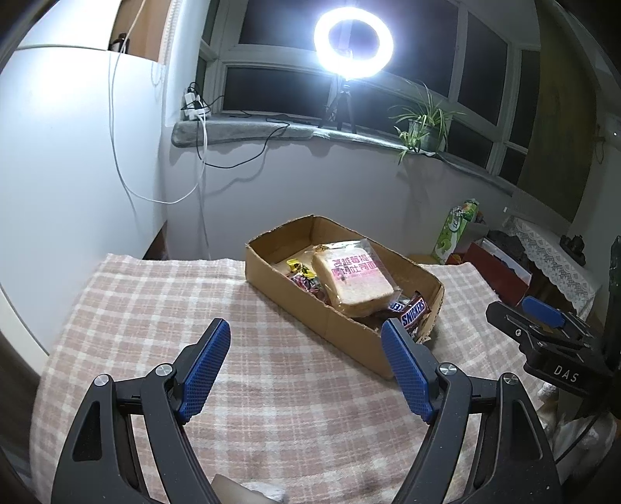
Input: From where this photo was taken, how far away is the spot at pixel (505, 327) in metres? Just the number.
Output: 0.127
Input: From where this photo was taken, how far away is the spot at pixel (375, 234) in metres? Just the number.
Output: 0.901
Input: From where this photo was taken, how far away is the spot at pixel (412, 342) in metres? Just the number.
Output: 0.090
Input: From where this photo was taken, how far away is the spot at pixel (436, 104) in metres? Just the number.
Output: 1.263
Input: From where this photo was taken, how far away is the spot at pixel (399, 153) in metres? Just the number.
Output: 0.721
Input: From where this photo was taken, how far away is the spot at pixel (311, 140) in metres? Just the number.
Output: 0.663
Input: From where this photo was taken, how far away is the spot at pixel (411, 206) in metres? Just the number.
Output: 0.856
